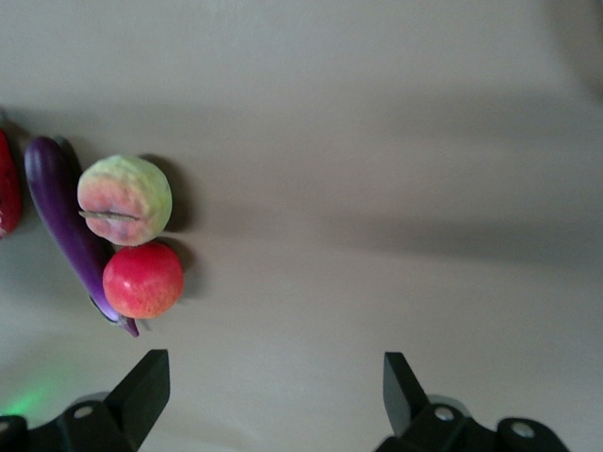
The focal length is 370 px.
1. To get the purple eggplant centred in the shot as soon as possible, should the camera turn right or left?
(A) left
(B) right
(A)
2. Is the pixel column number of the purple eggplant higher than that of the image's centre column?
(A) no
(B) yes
(A)
